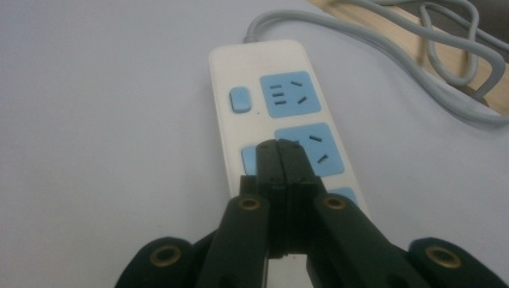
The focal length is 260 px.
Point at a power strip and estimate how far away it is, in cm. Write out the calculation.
Location: (276, 108)
Endpoints: (222, 142), (334, 123)
Size in the image = √((334 − 222)² + (142 − 123)²) = 114 px
Physical size ≈ 7.1 cm
Distance from the camera = focal length × physical size / size in the image = 260 × 7.1 / 114 = 16.2 cm
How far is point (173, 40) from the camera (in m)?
0.229
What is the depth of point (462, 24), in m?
0.302
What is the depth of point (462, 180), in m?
0.184
